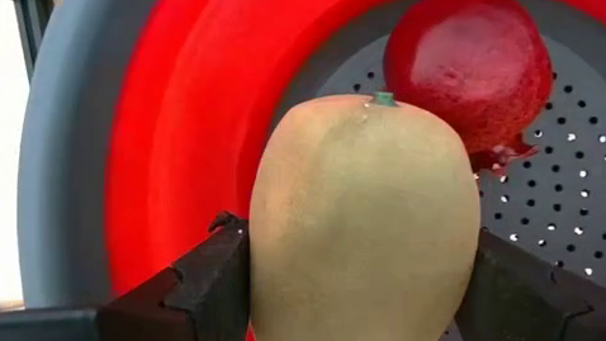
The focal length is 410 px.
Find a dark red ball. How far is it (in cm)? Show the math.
Location: (465, 66)
Edges: (407, 12), (539, 112)
Apparent size = sqrt((539 - 407)^2 + (112 - 12)^2) = 166 px
Physical size ≈ 4.5 cm
Depth = focal length * physical size / apparent size = 410 * 4.5 / 166 = 11.1 cm
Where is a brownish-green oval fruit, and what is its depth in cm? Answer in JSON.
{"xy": [364, 244], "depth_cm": 7.6}
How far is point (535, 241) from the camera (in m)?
0.140
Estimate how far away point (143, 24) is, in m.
0.095
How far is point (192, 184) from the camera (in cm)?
11.6
